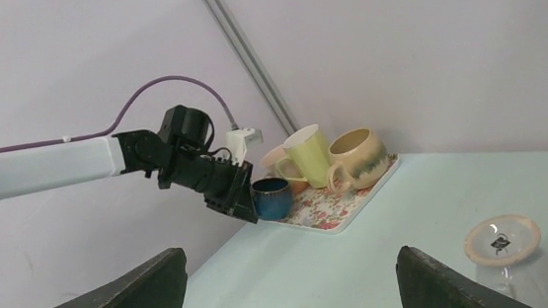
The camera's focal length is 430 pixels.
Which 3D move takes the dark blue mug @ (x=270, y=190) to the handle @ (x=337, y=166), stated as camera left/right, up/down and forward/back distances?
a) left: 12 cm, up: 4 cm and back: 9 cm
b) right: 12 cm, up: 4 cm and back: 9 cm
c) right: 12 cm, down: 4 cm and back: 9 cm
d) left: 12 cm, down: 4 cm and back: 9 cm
b

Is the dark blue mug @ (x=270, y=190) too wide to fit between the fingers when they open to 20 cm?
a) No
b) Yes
a

